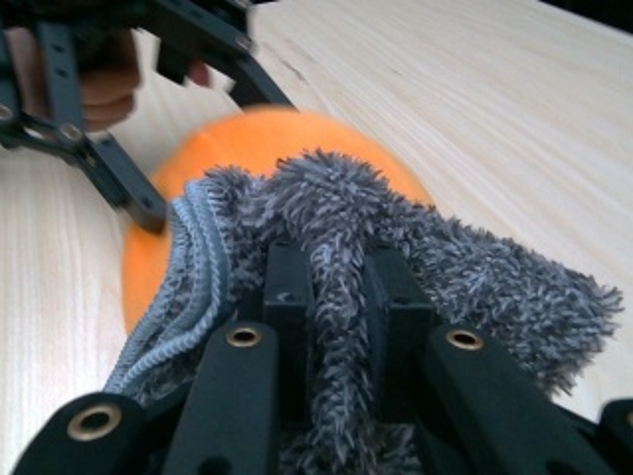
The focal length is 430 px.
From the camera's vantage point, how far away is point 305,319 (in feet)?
0.23

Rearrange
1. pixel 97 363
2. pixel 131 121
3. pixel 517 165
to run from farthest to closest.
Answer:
pixel 131 121 > pixel 517 165 > pixel 97 363

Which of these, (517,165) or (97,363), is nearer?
(97,363)

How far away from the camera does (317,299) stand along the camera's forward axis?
85 millimetres

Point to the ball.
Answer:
[264, 139]

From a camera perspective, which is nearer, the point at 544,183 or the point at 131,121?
the point at 544,183

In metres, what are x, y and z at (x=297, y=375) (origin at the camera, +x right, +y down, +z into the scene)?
(-0.003, 0.024, 0.074)

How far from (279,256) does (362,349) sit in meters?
0.02

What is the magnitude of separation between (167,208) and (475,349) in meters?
0.12

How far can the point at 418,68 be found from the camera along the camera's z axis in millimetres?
399

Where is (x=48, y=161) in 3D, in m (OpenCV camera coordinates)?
(-0.190, -0.054, 0.291)

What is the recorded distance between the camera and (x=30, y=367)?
0.606ft

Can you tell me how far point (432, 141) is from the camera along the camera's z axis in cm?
31.6

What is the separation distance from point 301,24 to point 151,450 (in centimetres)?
49.0

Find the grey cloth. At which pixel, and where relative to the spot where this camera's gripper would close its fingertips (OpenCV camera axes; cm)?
(333,258), offset (0.2, -0.2, -2.3)

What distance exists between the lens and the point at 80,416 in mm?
56

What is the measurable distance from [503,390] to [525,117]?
0.33 metres

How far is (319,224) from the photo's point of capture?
0.310 ft

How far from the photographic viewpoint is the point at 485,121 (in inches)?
13.28
